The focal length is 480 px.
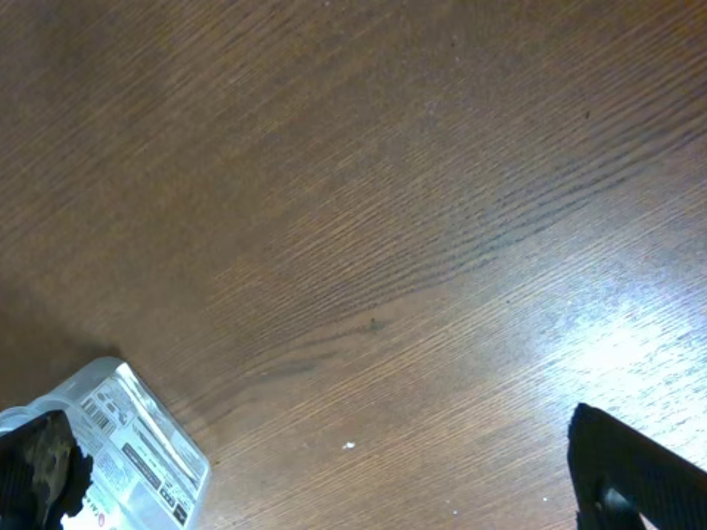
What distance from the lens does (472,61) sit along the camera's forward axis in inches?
10.49

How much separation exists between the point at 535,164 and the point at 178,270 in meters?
0.219

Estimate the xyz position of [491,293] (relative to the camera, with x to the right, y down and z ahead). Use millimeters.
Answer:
(81, 17, 295)

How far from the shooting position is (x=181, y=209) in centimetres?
28.0

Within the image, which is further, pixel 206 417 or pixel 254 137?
pixel 206 417

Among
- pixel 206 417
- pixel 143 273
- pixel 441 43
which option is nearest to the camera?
pixel 441 43

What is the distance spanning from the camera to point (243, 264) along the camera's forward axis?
28.9 centimetres

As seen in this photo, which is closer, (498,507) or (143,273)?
(143,273)

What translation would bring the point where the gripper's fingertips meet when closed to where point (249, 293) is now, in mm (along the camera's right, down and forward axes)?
(-55, -17, 198)

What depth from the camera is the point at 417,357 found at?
304 millimetres

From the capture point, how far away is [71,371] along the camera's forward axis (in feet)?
0.992

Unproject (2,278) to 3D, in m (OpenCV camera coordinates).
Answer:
(-0.229, 0.009, 0.288)

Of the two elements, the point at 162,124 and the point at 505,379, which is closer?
the point at 162,124

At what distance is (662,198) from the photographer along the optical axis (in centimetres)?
28.5

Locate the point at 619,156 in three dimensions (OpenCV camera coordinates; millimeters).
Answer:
(146, -60, 279)

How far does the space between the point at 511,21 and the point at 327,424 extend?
26.0cm

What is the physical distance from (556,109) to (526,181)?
4.1 centimetres

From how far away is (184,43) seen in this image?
0.260 meters

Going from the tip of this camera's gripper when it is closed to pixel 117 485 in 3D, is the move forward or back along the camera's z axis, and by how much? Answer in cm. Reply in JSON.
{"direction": "forward", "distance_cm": 13.5}

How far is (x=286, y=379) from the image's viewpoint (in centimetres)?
30.6

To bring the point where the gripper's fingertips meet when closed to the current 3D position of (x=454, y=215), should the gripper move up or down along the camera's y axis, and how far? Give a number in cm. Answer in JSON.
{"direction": "up", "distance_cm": 6.3}

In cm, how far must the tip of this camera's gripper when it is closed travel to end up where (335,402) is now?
22.2

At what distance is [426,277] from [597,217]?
10.1 cm

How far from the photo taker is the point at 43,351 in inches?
11.77

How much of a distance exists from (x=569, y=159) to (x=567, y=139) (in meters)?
0.011

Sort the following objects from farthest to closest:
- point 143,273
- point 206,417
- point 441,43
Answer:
point 206,417, point 143,273, point 441,43

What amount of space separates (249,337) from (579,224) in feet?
0.679
